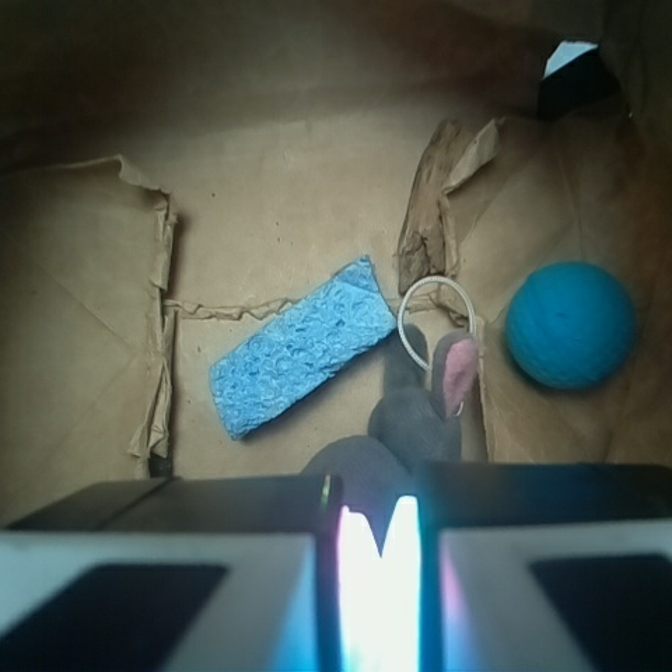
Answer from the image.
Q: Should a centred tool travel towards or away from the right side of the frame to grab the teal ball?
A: Towards
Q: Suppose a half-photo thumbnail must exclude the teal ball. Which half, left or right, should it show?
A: Left
